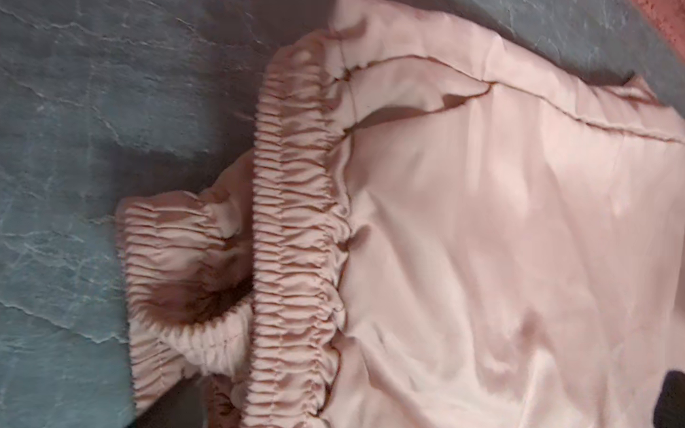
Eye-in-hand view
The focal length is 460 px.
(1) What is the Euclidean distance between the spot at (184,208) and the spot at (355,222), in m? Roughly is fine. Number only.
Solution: 0.07
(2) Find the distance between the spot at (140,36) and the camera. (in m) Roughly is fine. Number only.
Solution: 0.22
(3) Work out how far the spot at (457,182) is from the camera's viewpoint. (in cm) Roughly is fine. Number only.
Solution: 22
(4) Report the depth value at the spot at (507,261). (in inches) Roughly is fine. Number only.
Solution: 10
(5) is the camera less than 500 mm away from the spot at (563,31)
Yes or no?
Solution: Yes.
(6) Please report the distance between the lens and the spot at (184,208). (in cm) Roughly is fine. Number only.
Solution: 20
